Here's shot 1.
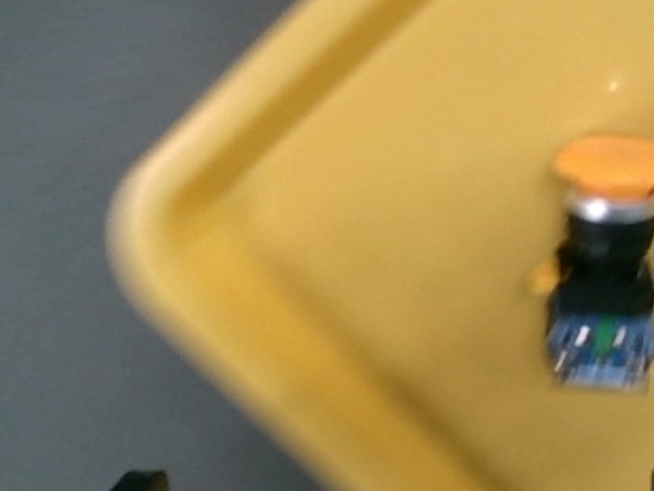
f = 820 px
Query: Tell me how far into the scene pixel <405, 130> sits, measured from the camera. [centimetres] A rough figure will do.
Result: 29
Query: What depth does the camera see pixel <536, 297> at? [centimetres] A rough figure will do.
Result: 30
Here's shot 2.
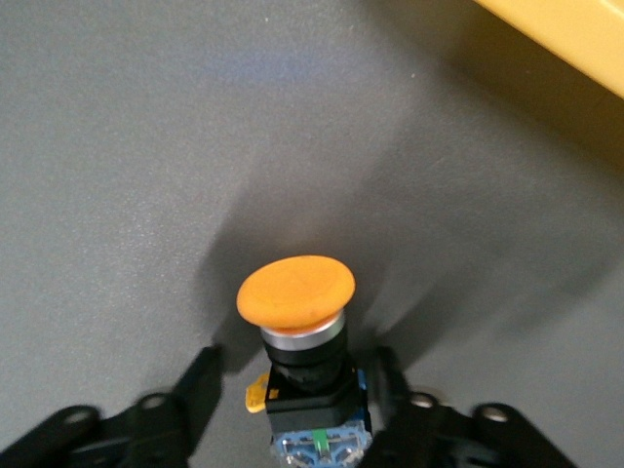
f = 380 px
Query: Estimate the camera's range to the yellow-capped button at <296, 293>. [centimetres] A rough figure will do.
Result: 12
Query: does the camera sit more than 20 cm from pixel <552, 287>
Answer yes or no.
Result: No
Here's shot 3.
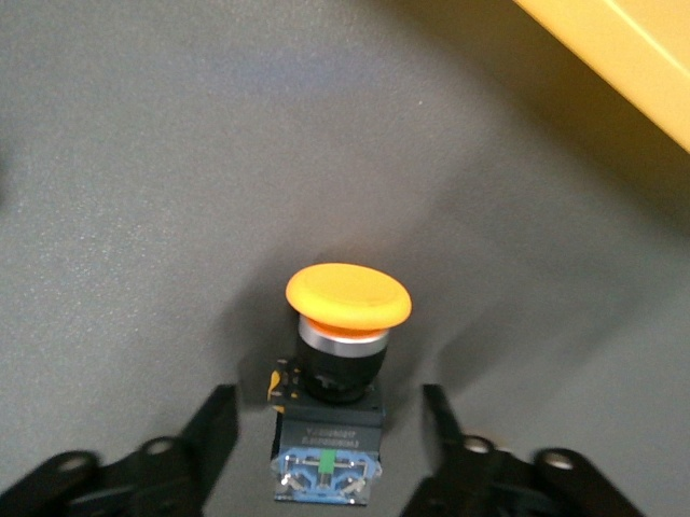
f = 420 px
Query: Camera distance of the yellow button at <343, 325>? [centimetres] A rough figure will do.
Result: 12
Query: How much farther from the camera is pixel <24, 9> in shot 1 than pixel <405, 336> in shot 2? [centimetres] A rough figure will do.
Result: 15
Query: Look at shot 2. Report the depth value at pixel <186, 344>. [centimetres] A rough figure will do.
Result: 15
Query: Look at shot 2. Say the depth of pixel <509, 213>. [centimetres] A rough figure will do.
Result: 13
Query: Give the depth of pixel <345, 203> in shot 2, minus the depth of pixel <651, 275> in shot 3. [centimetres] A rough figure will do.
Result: -3
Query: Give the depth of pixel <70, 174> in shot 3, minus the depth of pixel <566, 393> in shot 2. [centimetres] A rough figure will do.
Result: -3
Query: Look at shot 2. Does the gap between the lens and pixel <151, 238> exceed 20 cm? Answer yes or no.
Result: No
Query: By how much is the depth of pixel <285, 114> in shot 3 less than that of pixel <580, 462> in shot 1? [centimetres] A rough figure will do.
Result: 18
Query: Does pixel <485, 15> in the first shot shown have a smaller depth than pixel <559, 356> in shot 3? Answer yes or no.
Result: No
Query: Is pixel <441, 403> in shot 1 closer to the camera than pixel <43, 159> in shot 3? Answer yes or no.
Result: No
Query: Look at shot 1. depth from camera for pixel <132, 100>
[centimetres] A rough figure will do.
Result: 31
